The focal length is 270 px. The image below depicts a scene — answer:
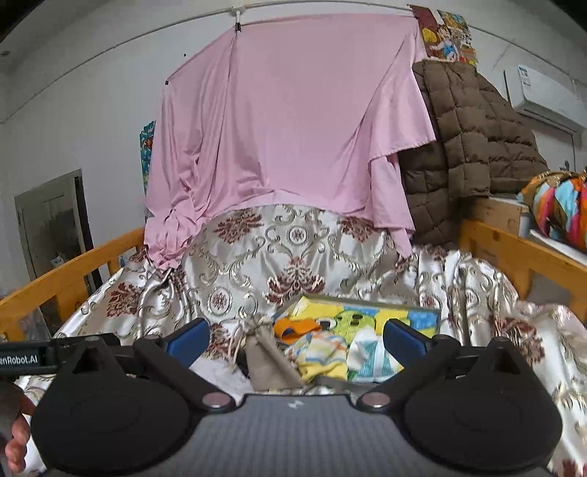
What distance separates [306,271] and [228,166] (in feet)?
2.187

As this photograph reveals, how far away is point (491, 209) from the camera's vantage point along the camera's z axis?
601mm

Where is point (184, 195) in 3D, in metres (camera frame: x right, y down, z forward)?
(-0.491, -0.261, 1.102)

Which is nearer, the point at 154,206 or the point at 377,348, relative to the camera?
the point at 377,348

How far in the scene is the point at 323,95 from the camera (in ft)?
3.352

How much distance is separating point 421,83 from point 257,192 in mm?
721

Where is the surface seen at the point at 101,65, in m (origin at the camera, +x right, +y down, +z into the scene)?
(-1.157, -1.123, 0.987)

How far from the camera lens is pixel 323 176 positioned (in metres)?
1.085

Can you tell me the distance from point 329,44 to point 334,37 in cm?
4.9

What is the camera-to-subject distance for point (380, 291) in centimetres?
67.7

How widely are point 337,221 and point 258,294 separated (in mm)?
321

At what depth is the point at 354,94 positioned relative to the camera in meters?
1.007

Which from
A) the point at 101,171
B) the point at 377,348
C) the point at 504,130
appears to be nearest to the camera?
the point at 377,348

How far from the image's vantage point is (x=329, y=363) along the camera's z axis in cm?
40.7

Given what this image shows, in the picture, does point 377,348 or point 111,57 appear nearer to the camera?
point 377,348

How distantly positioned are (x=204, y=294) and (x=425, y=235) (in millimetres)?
674

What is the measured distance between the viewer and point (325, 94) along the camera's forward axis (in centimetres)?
101.9

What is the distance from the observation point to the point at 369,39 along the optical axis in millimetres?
939

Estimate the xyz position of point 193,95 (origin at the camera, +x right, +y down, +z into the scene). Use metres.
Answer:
(-0.479, -0.740, 1.042)

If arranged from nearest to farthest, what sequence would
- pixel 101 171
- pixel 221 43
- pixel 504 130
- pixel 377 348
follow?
pixel 377 348, pixel 504 130, pixel 221 43, pixel 101 171

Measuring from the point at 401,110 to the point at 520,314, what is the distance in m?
0.703

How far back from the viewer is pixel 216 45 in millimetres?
978

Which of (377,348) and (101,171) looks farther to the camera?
(101,171)
